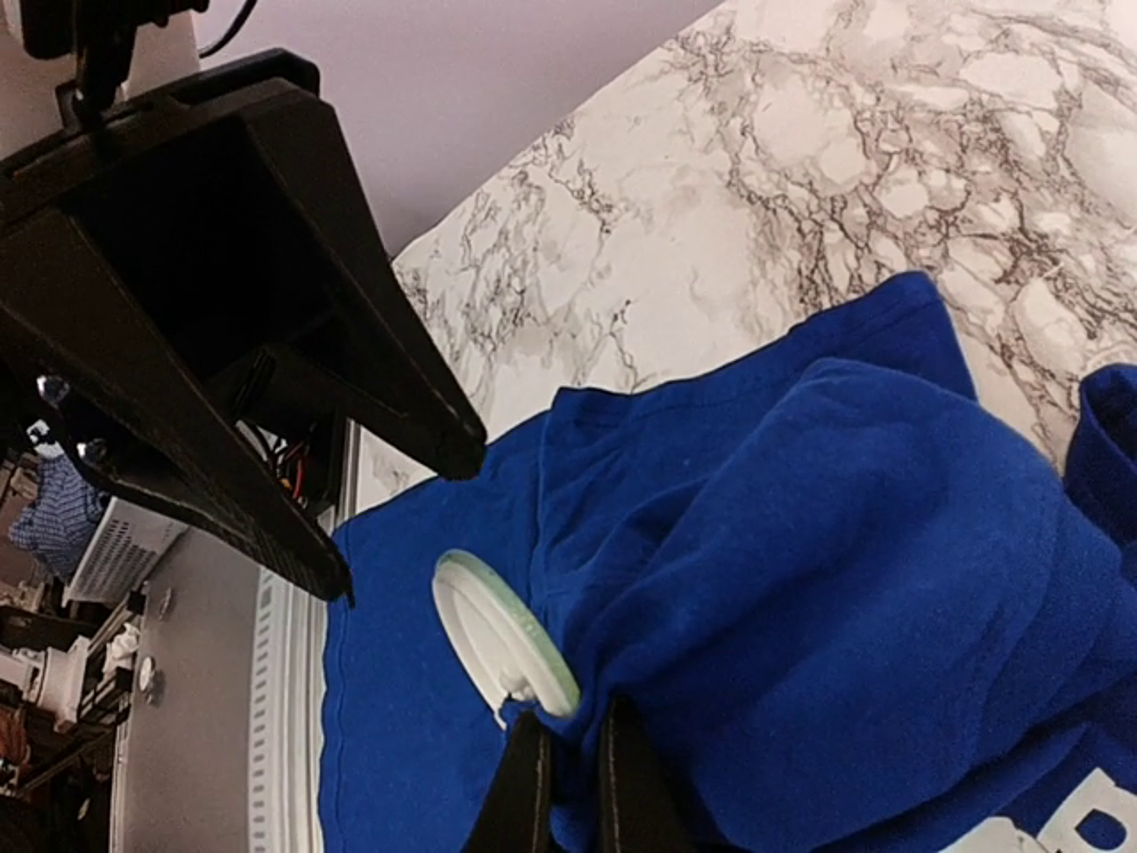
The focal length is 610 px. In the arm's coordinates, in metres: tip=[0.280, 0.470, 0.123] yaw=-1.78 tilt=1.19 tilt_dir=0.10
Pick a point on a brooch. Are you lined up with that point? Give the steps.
Brooch: pixel (503, 631)
Going straight down, the gripper lands at: (776, 750)
Offset right in the picture ≈ 0.001 m
Offset up in the picture ≈ 0.015 m
Picture right, in the arm's axes = (cos(yaw), sin(yaw)) = (cos(-1.78), sin(-1.78)) = (-0.208, -0.978)
Picture up, in the arm's axes = (-sin(yaw), cos(yaw)) = (0.978, -0.208)
Move = offset right · picture right + offset up · picture up = 0.001 · (-0.208, -0.978) + 0.015 · (0.978, -0.208) = (0.014, -0.004) m
Goal = tip + move = (0.280, 0.470) + (0.014, -0.004) = (0.294, 0.466) m
Length of the move = √(0.014² + (-0.004)²) = 0.015 m
Lined up (within 0.02 m)? 0.015 < 0.02, so yes
